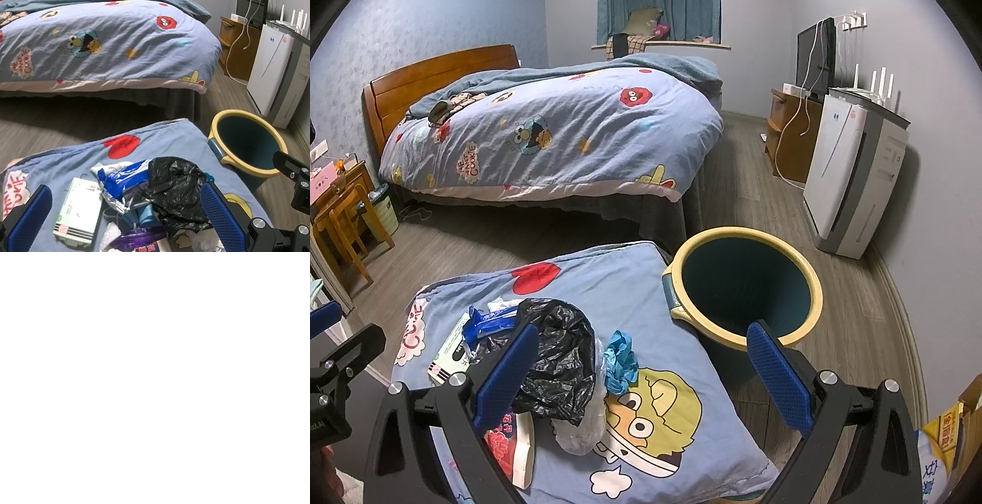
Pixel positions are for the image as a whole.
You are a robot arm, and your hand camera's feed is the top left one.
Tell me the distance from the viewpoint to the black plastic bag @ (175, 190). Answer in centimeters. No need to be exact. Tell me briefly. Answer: Approximately 29 cm.
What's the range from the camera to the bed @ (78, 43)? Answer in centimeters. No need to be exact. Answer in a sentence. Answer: It's 63 cm away.
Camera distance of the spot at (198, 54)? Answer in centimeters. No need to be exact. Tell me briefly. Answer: Somewhere near 53 cm.
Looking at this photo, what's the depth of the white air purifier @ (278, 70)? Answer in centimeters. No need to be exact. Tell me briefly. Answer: 84 cm or so.
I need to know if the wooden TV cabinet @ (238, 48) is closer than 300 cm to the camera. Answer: yes
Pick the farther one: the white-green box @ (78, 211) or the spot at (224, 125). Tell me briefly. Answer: Looks like the spot at (224, 125).
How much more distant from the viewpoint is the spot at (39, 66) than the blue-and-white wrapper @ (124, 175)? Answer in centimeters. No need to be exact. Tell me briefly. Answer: Around 36 cm, I think.
